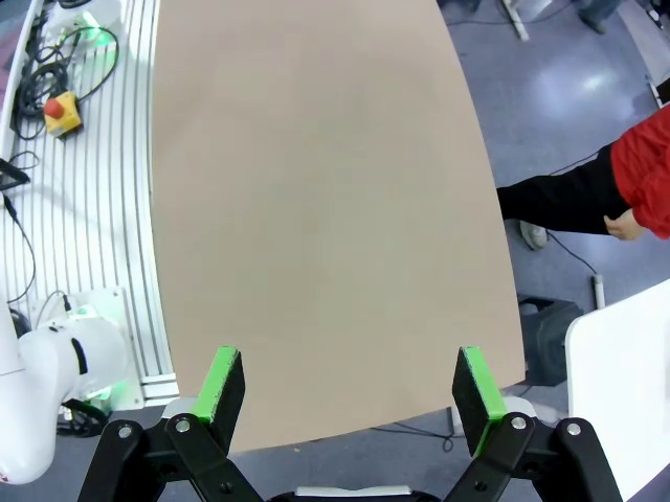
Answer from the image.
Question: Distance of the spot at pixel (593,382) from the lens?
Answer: 67.2 cm

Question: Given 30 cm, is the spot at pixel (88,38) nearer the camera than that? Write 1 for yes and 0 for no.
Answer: 0

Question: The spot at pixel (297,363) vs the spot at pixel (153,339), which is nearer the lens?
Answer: the spot at pixel (297,363)

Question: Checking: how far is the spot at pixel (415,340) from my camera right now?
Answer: 60.4 cm

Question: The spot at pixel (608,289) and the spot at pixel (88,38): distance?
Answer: 250.1 cm

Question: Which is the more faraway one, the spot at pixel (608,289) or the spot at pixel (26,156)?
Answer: the spot at pixel (608,289)

